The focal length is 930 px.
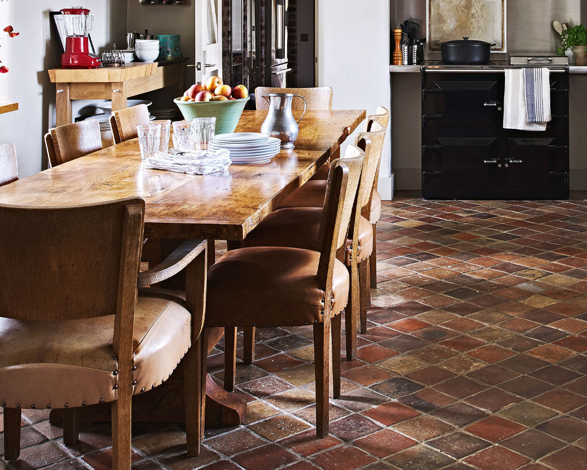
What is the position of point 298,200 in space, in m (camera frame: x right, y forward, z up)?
(0.03, 4.41, 0.16)

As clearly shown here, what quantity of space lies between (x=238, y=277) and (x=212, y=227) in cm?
57

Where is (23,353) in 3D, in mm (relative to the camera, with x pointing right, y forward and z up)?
(-667, 2414, -291)

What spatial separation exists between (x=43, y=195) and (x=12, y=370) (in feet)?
2.44

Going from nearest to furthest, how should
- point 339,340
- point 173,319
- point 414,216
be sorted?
1. point 173,319
2. point 339,340
3. point 414,216

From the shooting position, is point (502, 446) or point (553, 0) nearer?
point (502, 446)

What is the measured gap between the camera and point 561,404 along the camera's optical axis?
3249 millimetres

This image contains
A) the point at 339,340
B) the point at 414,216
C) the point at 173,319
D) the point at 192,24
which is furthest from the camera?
the point at 192,24

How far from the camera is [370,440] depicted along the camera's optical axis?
303 centimetres

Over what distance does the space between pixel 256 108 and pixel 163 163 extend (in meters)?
2.41

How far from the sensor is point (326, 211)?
2903mm

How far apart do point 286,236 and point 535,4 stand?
14.9 feet

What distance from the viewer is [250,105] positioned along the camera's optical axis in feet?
22.7

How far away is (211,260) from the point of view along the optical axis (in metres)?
3.16

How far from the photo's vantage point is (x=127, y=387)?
2.42 m

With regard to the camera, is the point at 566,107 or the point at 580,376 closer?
the point at 580,376

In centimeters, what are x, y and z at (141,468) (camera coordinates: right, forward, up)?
(-45, 289, -69)

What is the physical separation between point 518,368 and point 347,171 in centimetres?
122

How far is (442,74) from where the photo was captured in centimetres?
687

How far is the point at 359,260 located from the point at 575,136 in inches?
171

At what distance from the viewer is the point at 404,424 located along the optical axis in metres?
3.14

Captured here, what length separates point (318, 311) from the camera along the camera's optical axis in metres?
2.96

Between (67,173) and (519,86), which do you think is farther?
(519,86)
